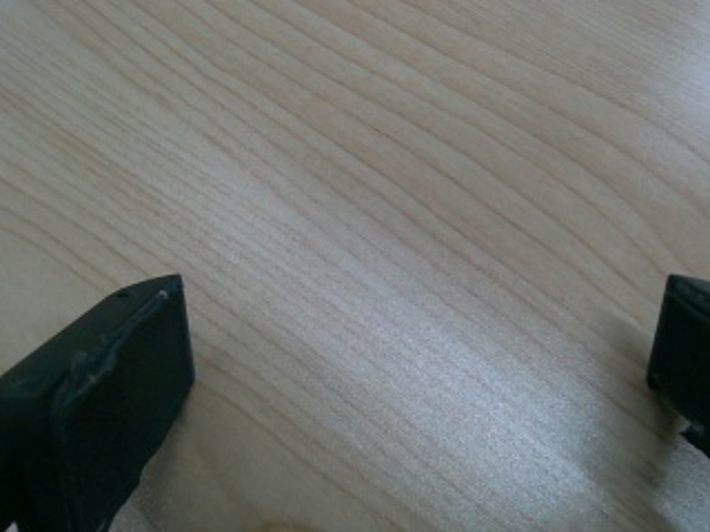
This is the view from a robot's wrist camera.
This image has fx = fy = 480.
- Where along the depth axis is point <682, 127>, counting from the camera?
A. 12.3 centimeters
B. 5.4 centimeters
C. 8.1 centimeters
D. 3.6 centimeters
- A.
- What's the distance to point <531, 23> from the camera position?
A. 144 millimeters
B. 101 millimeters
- A.
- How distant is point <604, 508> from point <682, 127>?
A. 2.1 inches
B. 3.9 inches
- B.
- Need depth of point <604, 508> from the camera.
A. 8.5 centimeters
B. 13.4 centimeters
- A.
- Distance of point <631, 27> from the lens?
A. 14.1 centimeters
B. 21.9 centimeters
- A.
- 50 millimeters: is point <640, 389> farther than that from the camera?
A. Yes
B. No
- A.
